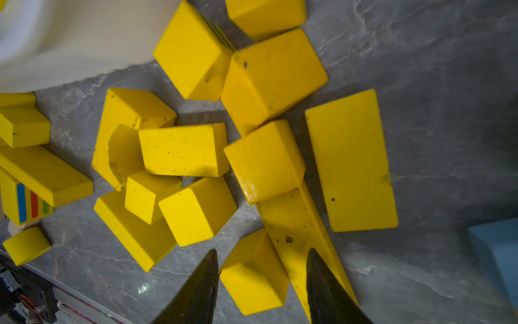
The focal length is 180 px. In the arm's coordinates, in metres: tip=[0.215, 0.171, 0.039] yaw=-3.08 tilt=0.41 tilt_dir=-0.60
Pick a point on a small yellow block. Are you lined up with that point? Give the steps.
Small yellow block: pixel (254, 278)
Where the gripper would land: (266, 249)
Error right in the image ~ -0.005 m
Error up in the image ~ -0.014 m
Image right, in the arm's axes = (cos(yaw), sin(yaw)) = (cos(-3.08), sin(-3.08)) = (-0.998, -0.062)
Image up, in the arm's axes = (-sin(yaw), cos(yaw)) = (0.062, -0.998)
Move = error right * image right + error up * image up = -0.005 * (-0.998, -0.062) + (-0.014) * (0.062, -0.998) = (0.004, 0.014) m
New position = tip + move = (0.215, 0.171) + (0.004, 0.014) = (0.219, 0.185) m
Distance to move = sqrt(0.004**2 + 0.014**2) = 0.015 m
Lined up (within 0.02 m)? 0.015 < 0.02, so yes
